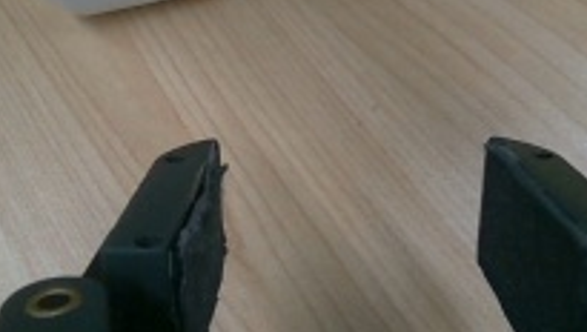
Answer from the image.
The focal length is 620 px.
**between the surface at (244,316) and the surface at (118,75) which is further from camera**
The surface at (118,75).

**Please report the distance between the lens and the surface at (24,30).**
0.160 m.

**Which object has the greater depth, the surface at (385,7) or the surface at (399,287)?**
The surface at (385,7).

**What is the depth value of the surface at (67,78)?**
0.153 m.

**How far is the surface at (399,287) located from the surface at (24,30)?**
0.114 m.

